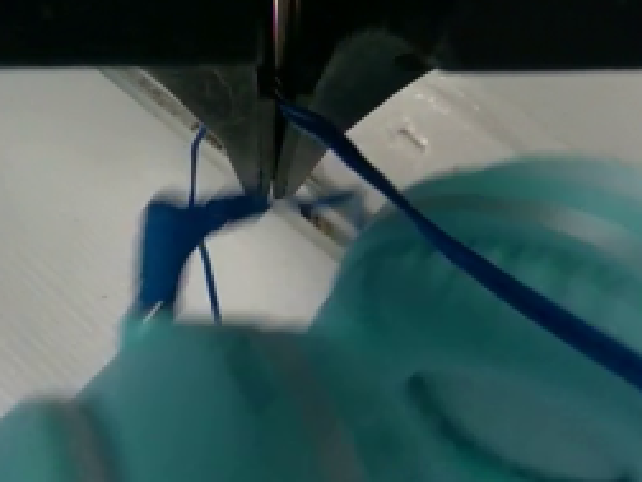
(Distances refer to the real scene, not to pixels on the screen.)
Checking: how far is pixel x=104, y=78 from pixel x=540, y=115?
10.2 inches
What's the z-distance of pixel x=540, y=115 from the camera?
15.8 inches
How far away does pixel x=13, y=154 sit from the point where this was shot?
13.0 inches
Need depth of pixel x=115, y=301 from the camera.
12.4 inches
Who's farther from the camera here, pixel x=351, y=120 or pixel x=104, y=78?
Pixel x=104, y=78
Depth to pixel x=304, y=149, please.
4.3 inches
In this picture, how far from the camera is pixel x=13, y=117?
13.2 inches
